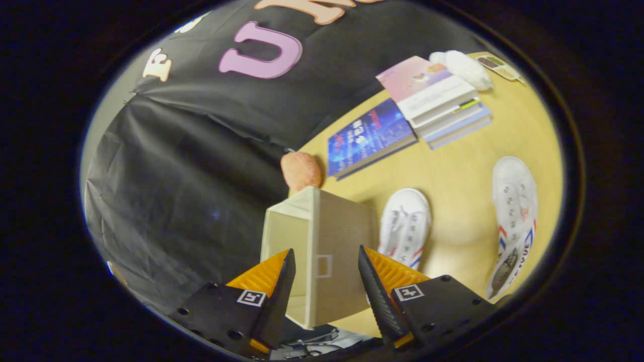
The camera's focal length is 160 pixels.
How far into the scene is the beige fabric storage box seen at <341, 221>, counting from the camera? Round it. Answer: About 27 cm
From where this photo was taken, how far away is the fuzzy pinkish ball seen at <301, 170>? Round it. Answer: About 52 cm
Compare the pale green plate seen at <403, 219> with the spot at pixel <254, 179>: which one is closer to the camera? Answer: I'd need a view that shows the pale green plate, and this one doesn't.
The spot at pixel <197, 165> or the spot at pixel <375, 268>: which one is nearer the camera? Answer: The spot at pixel <375, 268>
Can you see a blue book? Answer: Yes
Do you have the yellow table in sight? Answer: Yes
